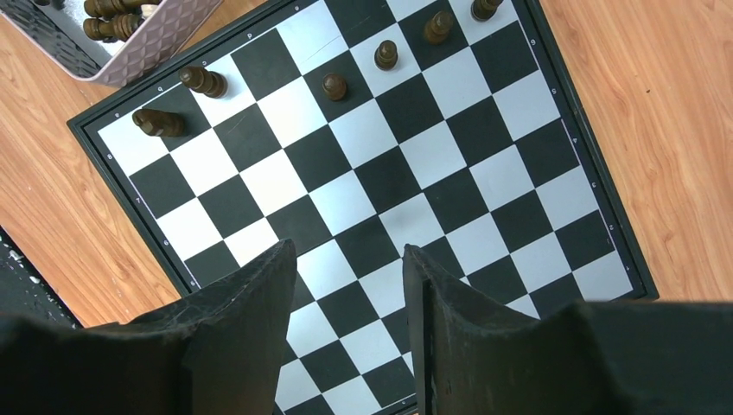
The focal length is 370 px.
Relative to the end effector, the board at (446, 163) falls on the right.
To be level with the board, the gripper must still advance 10.5 cm.
